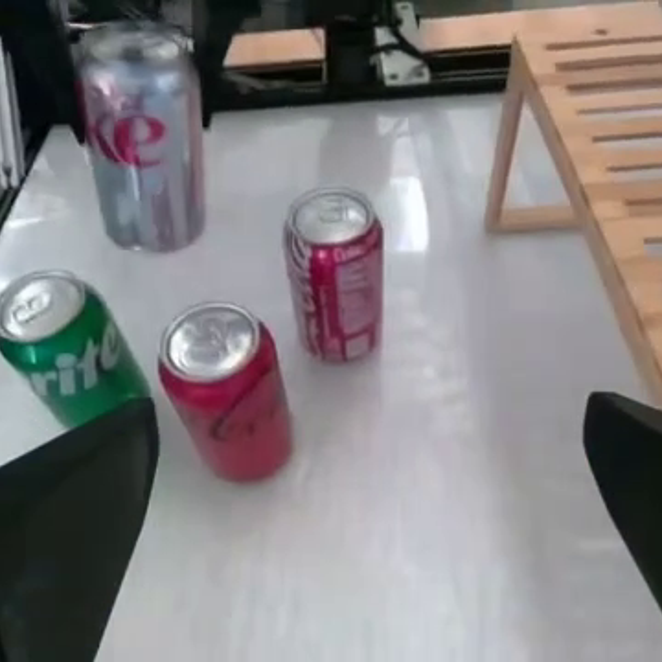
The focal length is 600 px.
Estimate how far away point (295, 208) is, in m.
0.39
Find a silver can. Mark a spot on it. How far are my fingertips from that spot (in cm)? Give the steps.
Where the fingertips would meet: pixel (372, 429), depth: about 10.9 cm
Silver can: pixel (140, 135), depth: about 31.2 cm
Ahead = object depth - fingertip depth = 31.2 - 10.9 = 20.3 cm
Right of the fingertips: about -10.2 cm
Down from the fingertips: about -12.0 cm
Distance = sqrt(ahead^2 + right^2 + down^2) = sqrt(20.3^2 + (-10.2)^2 + (-12.0)^2) = 25.7 cm
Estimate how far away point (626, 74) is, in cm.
36.7
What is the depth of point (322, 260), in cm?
36.8
